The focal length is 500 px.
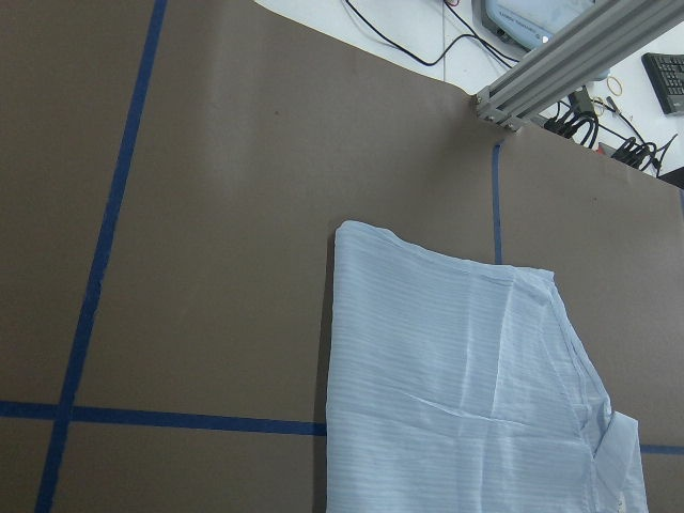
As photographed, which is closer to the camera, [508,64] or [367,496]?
[367,496]

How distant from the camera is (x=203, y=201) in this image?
1.374 ft

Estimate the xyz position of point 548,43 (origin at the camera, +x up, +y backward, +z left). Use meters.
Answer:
(0.225, -0.515, -0.214)

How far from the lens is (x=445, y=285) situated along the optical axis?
0.515 m

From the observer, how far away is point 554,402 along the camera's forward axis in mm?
541

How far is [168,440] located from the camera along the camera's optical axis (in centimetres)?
35.7

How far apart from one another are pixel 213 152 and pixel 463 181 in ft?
0.938

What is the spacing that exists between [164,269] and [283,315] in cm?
10.4

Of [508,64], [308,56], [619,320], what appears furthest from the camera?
[508,64]

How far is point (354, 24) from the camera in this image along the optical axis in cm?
70.3

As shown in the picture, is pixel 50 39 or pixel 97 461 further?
pixel 50 39

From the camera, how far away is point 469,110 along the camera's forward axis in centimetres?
60.8

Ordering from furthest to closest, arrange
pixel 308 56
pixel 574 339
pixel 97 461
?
pixel 574 339 → pixel 308 56 → pixel 97 461

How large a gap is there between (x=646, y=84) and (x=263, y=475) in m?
1.124

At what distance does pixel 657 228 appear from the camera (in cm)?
73.7

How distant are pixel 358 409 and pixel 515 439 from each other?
0.600ft

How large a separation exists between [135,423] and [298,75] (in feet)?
1.157

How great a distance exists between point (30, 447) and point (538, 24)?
0.940 meters

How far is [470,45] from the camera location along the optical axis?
81.4cm

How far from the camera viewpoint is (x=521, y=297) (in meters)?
0.562

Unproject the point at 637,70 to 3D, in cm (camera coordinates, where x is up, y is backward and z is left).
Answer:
(40.8, -106.4, -63.4)

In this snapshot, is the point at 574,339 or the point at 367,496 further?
the point at 574,339

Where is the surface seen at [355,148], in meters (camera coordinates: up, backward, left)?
(0.114, -0.510, -0.013)
